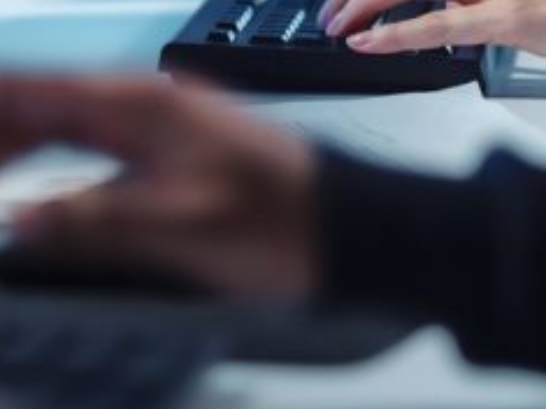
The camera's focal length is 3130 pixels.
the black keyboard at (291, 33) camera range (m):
1.57
